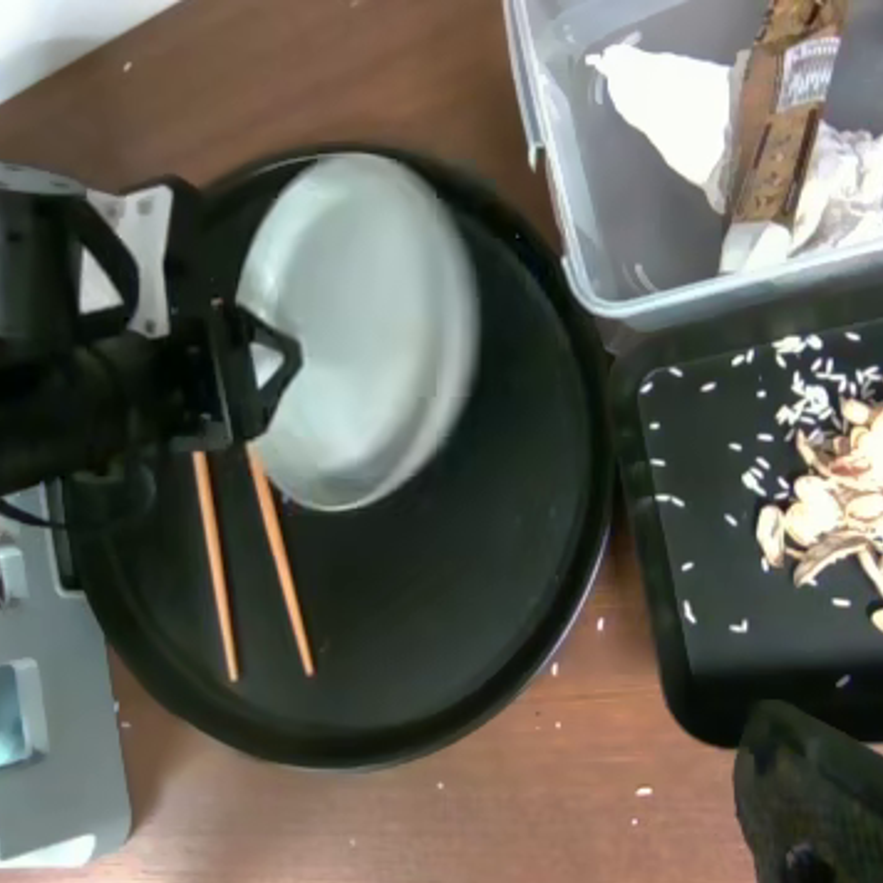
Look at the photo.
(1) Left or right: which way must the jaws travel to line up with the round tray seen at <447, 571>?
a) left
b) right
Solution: b)
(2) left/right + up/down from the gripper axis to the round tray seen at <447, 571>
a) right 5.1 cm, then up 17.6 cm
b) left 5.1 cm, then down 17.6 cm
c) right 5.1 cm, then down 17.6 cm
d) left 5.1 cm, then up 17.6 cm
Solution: c)
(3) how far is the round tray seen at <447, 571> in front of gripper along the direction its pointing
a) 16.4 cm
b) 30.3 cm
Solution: b)
